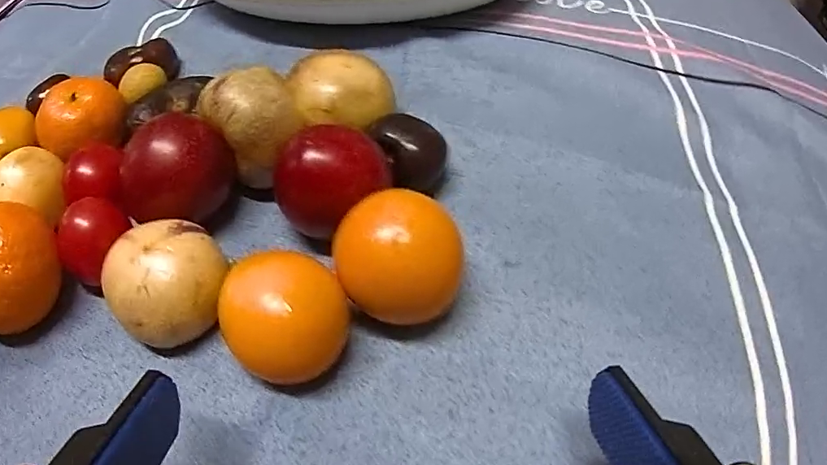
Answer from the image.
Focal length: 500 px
Counting pixel columns from the left edge, does the smooth orange fruit at 399,253 sit in a lower-numbered column than the round orange at 6,275?
No
Which way would you flick the round orange at 6,275, left or right from the camera's view, to widen its gap to the smooth orange fruit at 399,253?
Left
